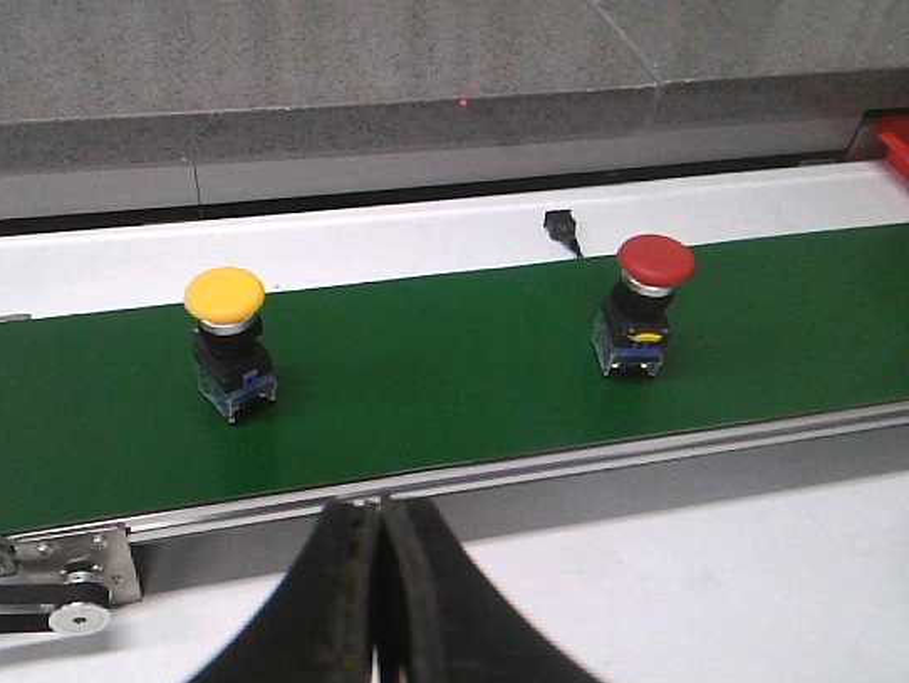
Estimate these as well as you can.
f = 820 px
(1) If the yellow button at [225, 294] is pushed straight away from the red button at [661, 260], which way does the yellow button at [225, 294] slide in the image, right or left?
Solution: left
(2) When swapping the red button at [661, 260] and the yellow button at [225, 294], which object travels toward the right of the frame: the yellow button at [225, 294] or the red button at [661, 260]?
Solution: the yellow button
